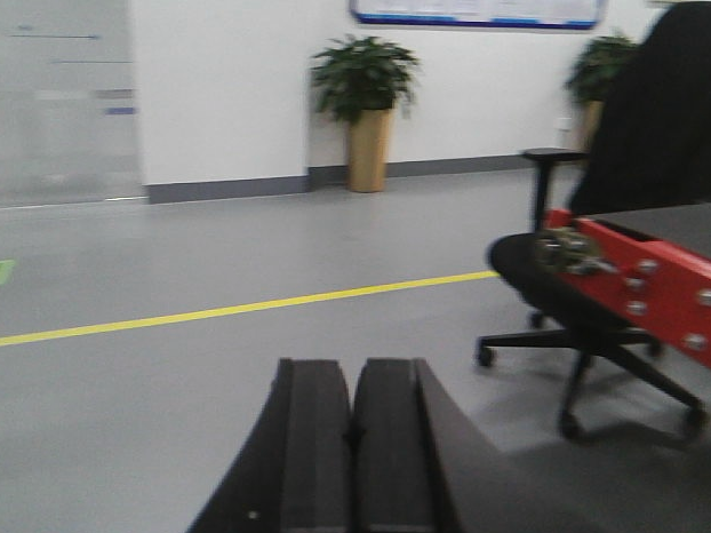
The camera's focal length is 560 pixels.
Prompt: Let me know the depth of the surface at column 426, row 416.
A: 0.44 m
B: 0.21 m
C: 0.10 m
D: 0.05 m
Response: C

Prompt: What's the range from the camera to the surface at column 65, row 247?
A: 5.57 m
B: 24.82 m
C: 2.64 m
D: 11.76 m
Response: C

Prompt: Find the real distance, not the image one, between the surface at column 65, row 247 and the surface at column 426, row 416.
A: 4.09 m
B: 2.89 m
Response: B

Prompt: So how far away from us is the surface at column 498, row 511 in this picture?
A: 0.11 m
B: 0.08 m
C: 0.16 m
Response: B

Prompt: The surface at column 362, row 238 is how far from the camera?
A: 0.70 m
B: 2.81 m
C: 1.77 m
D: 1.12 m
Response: B

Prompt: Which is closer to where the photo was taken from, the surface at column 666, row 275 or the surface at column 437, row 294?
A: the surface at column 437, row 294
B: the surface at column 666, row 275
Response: B

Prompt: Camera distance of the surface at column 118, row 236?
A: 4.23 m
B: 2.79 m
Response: B

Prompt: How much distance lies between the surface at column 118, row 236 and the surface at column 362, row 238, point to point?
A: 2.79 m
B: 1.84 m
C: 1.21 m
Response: C

